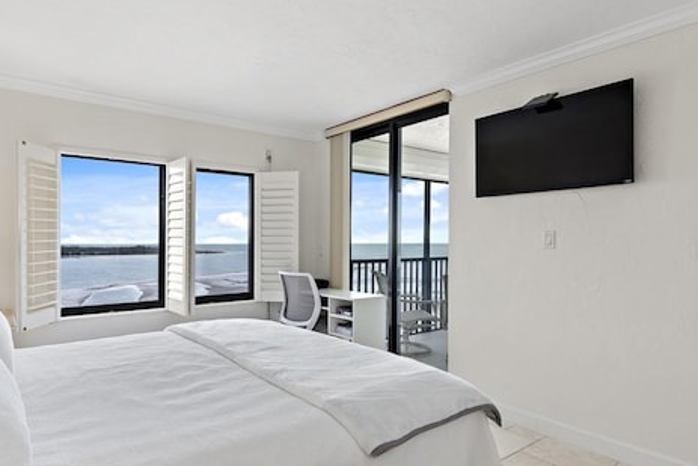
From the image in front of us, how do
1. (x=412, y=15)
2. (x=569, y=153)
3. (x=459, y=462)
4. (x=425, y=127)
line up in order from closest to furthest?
(x=459, y=462), (x=412, y=15), (x=569, y=153), (x=425, y=127)

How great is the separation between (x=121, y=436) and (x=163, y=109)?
345 cm

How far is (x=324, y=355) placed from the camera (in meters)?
2.14

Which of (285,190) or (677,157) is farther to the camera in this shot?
(285,190)

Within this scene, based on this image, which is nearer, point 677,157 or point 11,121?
point 677,157

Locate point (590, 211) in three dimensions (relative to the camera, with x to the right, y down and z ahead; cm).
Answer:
(149, -13, 300)

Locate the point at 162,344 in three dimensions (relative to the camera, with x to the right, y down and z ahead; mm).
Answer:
(-1028, 613, 2344)

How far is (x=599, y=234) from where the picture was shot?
2.96m

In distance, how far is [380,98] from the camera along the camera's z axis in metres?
4.01

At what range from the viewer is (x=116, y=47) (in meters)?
2.76

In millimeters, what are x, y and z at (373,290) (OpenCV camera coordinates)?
(253, 651, 5099)

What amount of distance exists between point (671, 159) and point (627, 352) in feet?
3.69

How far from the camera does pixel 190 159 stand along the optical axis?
4124 millimetres

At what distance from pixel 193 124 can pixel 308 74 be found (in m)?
1.52

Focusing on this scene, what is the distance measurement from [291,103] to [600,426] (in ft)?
10.9

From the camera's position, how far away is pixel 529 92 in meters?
3.30

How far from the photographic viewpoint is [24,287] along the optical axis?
3073mm

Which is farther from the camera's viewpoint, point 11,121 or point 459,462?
point 11,121

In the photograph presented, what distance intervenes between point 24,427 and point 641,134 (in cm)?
325

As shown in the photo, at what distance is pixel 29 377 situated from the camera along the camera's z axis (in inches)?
68.0

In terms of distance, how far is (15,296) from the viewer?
318 cm

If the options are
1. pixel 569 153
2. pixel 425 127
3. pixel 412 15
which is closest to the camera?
pixel 412 15

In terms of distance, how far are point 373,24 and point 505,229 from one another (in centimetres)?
173
